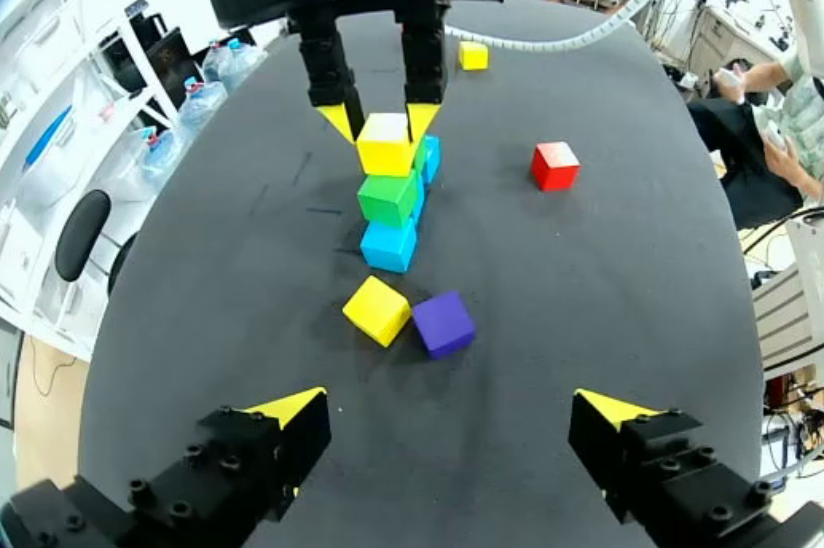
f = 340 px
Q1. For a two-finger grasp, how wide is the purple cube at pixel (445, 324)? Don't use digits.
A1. Three centimetres.

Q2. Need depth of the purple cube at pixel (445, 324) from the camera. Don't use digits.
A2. Twenty centimetres.

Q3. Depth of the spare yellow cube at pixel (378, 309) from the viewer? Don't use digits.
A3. Twenty centimetres.

